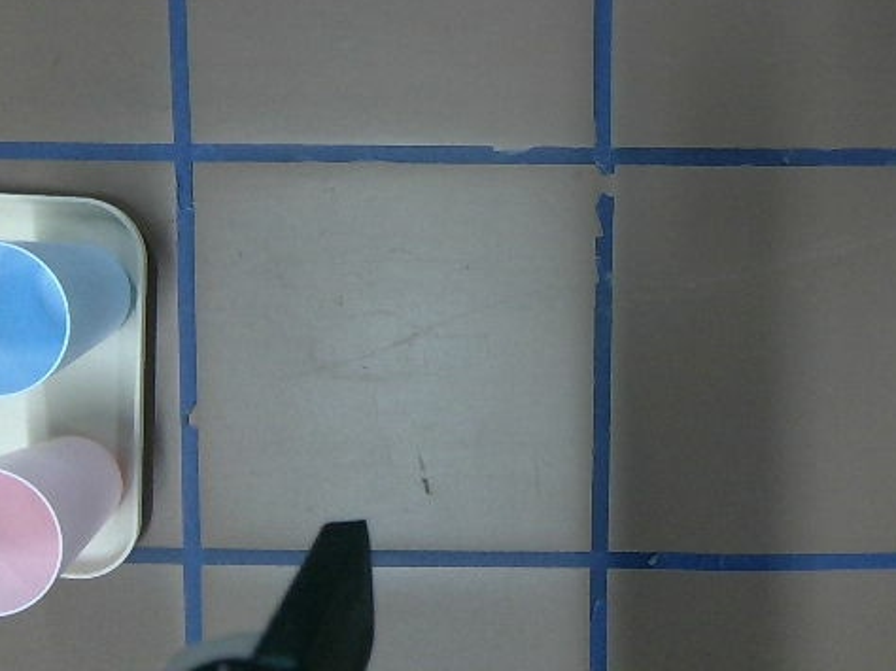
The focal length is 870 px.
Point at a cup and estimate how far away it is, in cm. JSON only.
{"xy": [36, 303], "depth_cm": 49.2}
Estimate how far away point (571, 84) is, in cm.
49.6
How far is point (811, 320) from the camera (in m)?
0.51
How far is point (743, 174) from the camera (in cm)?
50.0
